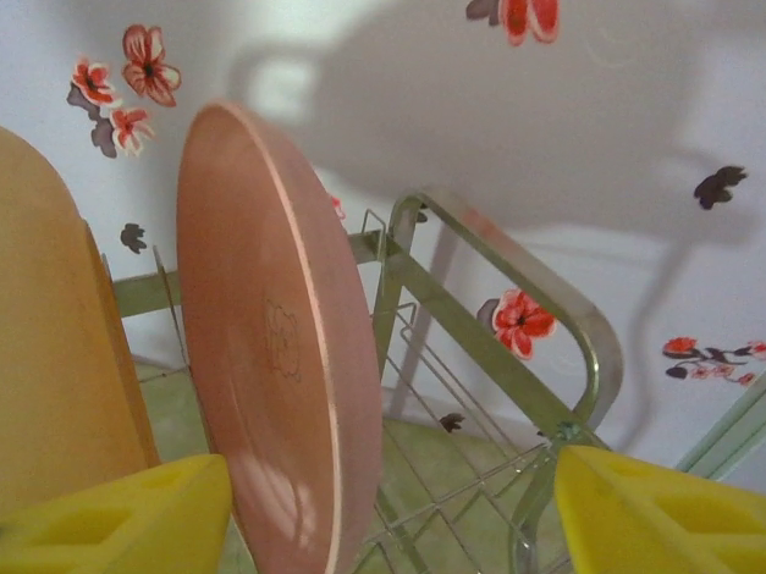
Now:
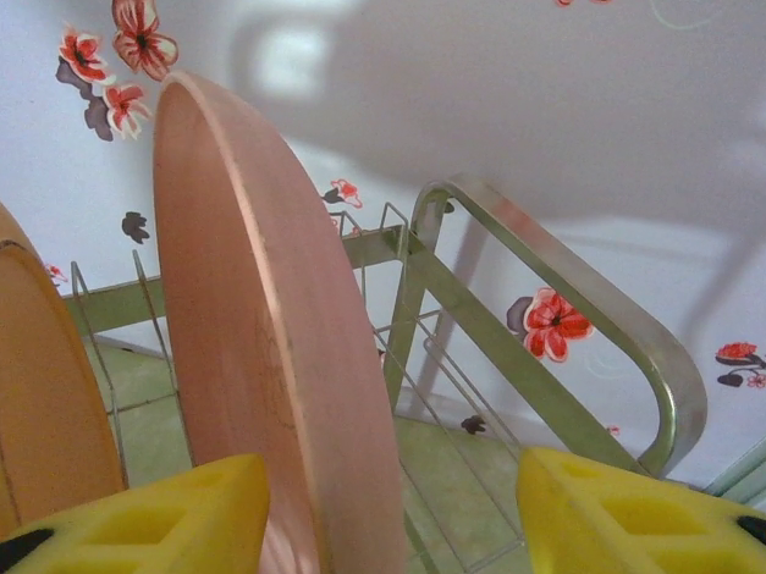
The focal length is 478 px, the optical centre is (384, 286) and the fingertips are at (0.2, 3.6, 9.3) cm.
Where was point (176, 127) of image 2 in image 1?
[206, 142]
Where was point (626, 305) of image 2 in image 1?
[568, 292]
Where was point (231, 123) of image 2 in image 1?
[265, 134]
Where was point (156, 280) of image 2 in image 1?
[173, 273]
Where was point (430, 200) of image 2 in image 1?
[405, 208]
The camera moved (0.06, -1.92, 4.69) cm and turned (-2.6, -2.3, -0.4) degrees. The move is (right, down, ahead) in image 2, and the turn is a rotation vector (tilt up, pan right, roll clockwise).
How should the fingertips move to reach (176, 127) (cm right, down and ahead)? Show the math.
In image 1: (206, 142)
Lens distortion: small
Without the rotation = (206, 142) rotated by (2.6, 2.3, 0.4) degrees = (226, 119)
Shift in x = 226 - 176 = 50 px
Pixels from centre = 226 - 384 = -158 px
Depth = (focal length × move right - pixels from centre × move ahead) / shift = (478 × 0.06 - (-158) × 4.69) / 50 = (28.68 - (-741.02)) / 50 = 769.7 / 50 = 15.4 cm
Right of the camera = (x - centre x) × depth / focal length = (176 - 384) × 15.4 / 478 = -6.7 cm
Down from the camera = (y - centre y) × depth / focal length = (127 - 286) × 15.4 / 478 = -5.1 cm
Offset = (right, down, depth) - fingertips = (-6.7, -5.1, 15.4) - (0.2, 3.6, 9.3) = (-6.9, -8.7, 6.1) cm
Would closing now pinch that exact spot? no
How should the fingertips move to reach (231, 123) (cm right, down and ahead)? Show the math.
In image 1: (265, 134)
Lens distortion: small
Without the rotation = (265, 134) rotated by (2.6, 2.3, 0.4) degrees = (285, 110)
Shift in x = 285 - 231 = 54 px
Pixels from centre = 285 - 384 = -99 px
Depth = (focal length × move right - pixels from centre × move ahead) / shift = (478 × 0.06 - (-99) × 4.69) / 54 = (28.68 - (-464.31)) / 54 = 492.99 / 54 = 9.1 cm
Right of the camera = (x - centre x) × depth / focal length = (231 - 384) × 9.1 / 478 = -2.9 cm
Down from the camera = (y - centre y) × depth / focal length = (123 - 286) × 9.1 / 478 = -3.1 cm
Offset = (right, down, depth) - fingertips = (-2.9, -3.1, 9.1) - (0.2, 3.6, 9.3) = (-3.1, -6.7, -0.2) cm
Would closing now pinch that exact spot? no
